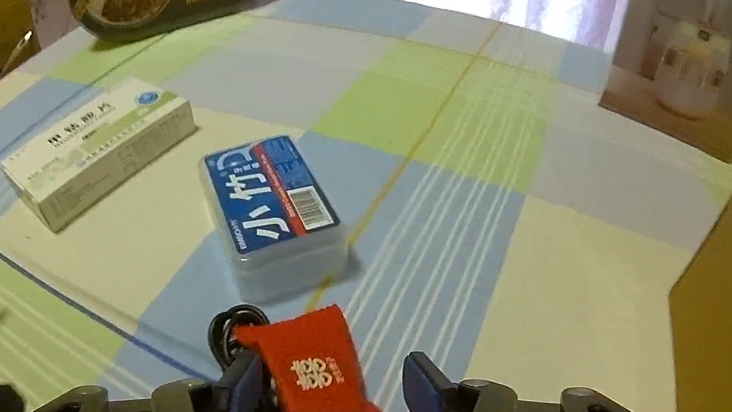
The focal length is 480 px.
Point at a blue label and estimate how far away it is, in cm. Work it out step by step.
Position in the image: (270, 196)
Edge pixels: (220, 206), (313, 177)
Apparent span = √((313 − 220)² + (206 − 177)²) = 97 px
True span ≈ 4.8 cm
Distance from the camera = focal length × true span / apparent span = 480 × 4.8 / 97 = 23.8 cm
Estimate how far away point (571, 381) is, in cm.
18.9
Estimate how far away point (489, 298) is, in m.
0.221
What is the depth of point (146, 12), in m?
0.411
